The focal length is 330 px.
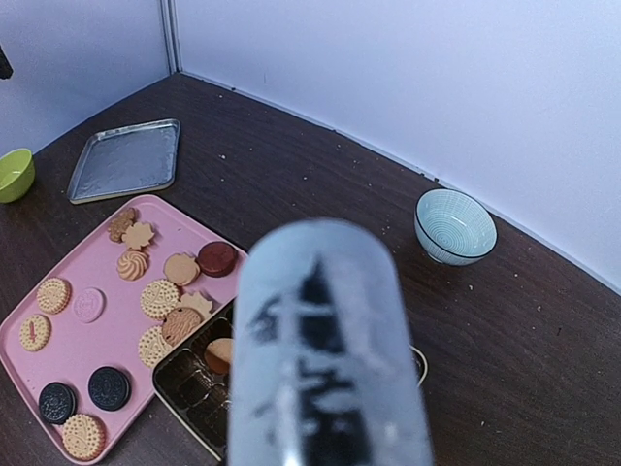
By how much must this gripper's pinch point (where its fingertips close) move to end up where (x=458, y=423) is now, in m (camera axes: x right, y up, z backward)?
(0.145, -0.143, -0.184)

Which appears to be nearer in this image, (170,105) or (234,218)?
(234,218)

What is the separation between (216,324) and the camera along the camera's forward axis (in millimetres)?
278

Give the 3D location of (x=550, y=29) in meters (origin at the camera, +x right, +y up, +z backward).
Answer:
(0.300, 0.256, -0.290)

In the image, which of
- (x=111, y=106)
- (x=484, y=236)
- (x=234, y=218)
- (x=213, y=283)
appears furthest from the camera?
(x=111, y=106)

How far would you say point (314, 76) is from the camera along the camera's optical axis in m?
0.557

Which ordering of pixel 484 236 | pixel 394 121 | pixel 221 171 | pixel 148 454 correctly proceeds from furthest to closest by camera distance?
pixel 394 121 > pixel 221 171 > pixel 484 236 > pixel 148 454

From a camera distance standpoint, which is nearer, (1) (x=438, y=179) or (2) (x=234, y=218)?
(2) (x=234, y=218)

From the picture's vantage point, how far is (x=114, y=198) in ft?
1.409

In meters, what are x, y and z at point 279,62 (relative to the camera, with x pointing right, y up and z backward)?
(-0.069, 0.324, -0.578)

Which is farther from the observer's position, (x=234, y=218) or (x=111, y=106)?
(x=111, y=106)

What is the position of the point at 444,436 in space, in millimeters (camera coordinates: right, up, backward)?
(130, -206, -268)

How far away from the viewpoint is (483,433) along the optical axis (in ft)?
0.880

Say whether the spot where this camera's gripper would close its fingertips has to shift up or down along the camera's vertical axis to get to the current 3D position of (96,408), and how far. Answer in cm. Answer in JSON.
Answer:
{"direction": "down", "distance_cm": 12.4}

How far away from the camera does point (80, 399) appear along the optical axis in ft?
0.813

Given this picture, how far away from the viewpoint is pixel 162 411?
0.859 ft

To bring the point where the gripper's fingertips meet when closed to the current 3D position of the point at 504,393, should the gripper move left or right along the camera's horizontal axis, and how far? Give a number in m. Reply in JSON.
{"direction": "right", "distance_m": 0.210}

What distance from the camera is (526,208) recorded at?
46.9 centimetres

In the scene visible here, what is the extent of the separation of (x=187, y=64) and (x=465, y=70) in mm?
657

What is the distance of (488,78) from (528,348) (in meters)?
0.366

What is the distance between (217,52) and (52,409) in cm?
71.7

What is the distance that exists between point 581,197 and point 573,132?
0.109 metres

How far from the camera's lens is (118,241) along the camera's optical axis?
37.4 cm

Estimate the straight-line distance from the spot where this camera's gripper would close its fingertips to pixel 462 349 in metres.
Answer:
0.302

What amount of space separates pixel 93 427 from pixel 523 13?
67.4cm

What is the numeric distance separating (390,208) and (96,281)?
40.6 centimetres

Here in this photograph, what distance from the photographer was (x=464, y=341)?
338 mm
